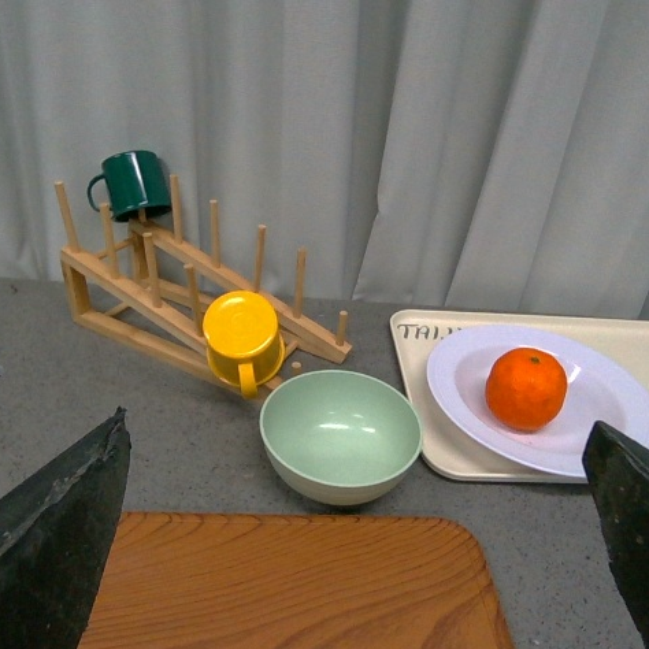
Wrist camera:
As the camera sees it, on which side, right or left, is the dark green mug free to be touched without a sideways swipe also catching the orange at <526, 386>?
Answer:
Left
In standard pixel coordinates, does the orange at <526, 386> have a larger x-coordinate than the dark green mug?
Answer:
Yes
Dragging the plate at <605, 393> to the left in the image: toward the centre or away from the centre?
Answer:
Toward the centre
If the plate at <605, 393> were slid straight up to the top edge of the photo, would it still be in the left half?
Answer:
No
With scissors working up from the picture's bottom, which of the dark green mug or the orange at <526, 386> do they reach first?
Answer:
The orange
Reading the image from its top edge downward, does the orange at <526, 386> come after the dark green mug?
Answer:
Yes
